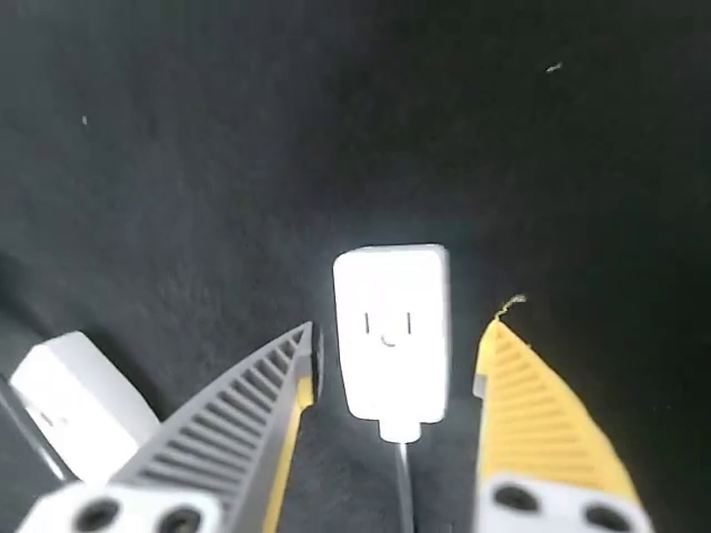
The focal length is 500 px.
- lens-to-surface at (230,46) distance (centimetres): 15.9
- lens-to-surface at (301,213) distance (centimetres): 16.3
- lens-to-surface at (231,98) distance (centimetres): 16.2
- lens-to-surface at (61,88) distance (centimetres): 17.4
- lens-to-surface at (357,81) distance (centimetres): 15.3
